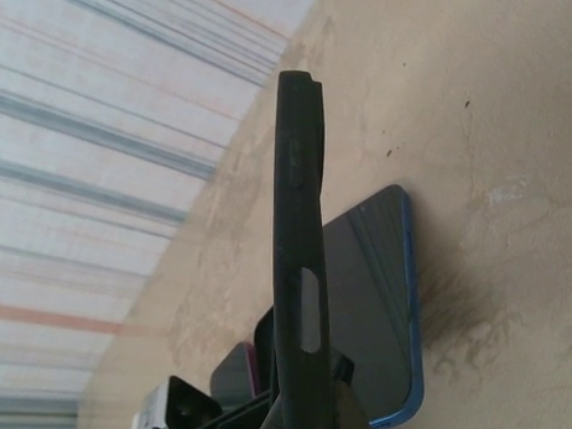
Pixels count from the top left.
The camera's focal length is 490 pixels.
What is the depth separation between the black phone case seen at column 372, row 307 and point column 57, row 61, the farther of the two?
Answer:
Approx. 0.220 metres
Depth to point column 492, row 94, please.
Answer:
Approx. 0.246 metres
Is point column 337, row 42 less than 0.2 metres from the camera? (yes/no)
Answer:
No
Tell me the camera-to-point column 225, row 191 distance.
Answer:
Approx. 0.527 metres
